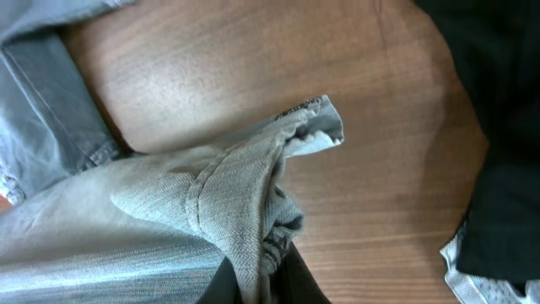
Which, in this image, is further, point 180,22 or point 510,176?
point 180,22

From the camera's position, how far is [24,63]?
304mm

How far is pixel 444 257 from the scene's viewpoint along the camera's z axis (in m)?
0.208

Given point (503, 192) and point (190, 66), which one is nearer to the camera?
point (503, 192)

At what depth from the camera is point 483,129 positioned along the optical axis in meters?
0.204

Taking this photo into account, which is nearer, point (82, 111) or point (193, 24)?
point (193, 24)

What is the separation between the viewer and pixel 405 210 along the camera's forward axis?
0.247m

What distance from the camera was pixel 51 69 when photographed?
1.016ft

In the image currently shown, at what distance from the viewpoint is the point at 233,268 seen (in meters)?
0.071

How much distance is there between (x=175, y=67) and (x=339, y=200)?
208 millimetres

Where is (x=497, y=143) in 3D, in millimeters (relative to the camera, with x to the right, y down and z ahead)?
(147, -5, 174)

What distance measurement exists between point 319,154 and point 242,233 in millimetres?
179

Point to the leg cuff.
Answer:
(252,203)

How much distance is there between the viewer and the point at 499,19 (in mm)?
158

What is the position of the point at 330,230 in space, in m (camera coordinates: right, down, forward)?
(0.064, 0.081, 0.277)

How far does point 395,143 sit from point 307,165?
7.9cm

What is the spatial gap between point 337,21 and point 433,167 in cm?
14.4

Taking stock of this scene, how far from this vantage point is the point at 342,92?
23.2 centimetres
